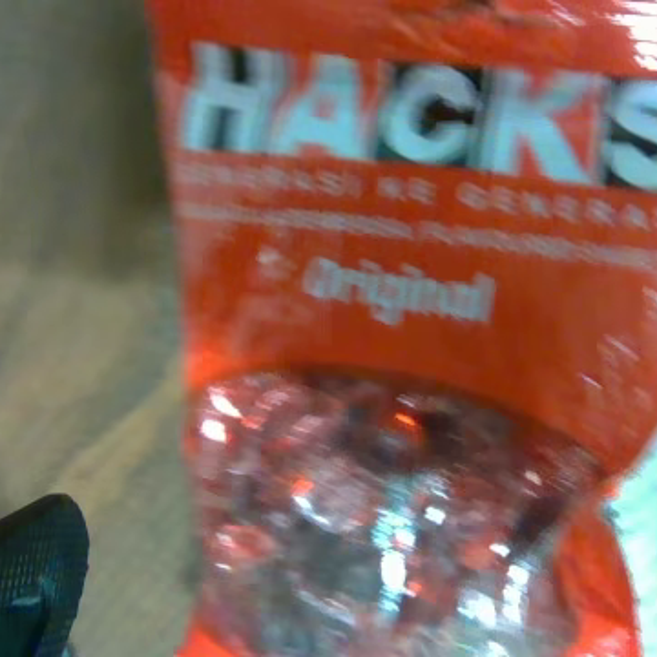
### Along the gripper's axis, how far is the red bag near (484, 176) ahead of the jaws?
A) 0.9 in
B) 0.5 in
A

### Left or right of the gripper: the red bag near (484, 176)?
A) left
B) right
B

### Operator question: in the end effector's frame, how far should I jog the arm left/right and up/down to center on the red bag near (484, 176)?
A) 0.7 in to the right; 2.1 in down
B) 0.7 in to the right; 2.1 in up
B

